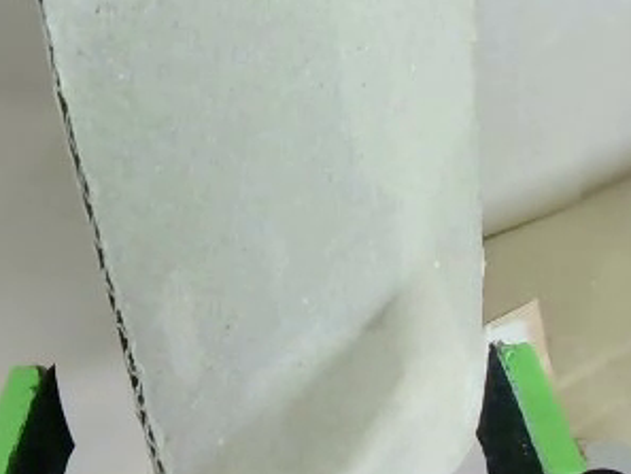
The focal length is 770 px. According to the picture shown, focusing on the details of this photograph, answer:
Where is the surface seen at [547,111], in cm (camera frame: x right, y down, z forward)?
(10.6, -5.4, 33.6)

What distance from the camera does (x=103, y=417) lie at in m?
0.307

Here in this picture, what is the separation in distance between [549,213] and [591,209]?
0.021 metres

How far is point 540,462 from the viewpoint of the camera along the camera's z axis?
0.354ft

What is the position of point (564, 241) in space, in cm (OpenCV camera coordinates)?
(11.1, 0.4, 33.4)

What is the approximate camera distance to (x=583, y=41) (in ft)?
1.085

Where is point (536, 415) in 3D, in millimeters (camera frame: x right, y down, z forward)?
(36, 29, 118)

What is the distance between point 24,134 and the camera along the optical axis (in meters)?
0.249

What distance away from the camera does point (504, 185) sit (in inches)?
13.45

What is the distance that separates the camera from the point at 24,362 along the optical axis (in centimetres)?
28.2

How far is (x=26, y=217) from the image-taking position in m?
0.261

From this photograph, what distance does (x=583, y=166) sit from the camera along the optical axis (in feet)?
1.175

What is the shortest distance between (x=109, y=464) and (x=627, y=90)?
11.65 inches

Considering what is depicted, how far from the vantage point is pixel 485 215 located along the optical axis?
1.123 feet
